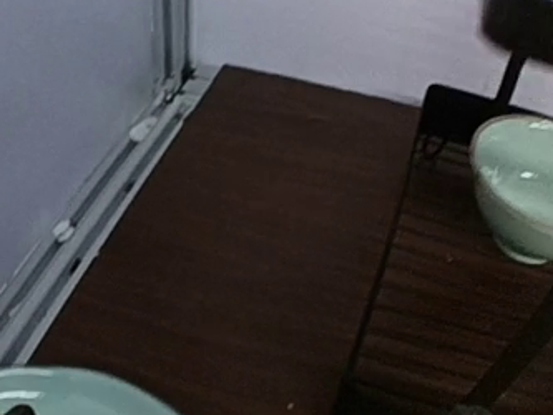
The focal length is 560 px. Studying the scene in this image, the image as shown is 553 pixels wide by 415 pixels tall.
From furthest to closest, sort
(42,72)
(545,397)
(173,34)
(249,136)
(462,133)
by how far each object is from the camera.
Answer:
(173,34), (249,136), (462,133), (42,72), (545,397)

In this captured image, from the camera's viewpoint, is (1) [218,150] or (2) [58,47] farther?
(1) [218,150]

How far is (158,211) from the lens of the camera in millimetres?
394

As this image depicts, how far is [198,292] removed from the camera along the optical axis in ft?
1.139

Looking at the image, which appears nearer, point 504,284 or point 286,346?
point 286,346

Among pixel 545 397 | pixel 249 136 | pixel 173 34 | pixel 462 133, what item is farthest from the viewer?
pixel 173 34

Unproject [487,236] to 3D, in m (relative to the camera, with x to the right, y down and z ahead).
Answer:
(0.156, 0.023, 0.394)

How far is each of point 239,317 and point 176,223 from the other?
8.9 centimetres

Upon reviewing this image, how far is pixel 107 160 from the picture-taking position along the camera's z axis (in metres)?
0.457

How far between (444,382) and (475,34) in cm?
31.2

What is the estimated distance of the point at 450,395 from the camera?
0.987 ft

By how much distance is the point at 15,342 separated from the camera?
12.44 inches

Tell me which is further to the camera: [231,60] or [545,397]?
[231,60]

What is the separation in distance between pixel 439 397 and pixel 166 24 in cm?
41.5

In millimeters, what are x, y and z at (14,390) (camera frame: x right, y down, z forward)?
(-137, 100, 263)

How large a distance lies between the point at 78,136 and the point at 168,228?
0.110 m

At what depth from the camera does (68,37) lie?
37.0cm

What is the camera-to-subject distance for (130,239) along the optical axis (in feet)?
1.224

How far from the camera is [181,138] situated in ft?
1.491

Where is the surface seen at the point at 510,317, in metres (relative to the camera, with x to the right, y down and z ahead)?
(0.154, 0.075, 0.344)

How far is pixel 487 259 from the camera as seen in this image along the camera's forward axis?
1.240 ft

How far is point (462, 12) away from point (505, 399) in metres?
0.326

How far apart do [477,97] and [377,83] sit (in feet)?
0.438
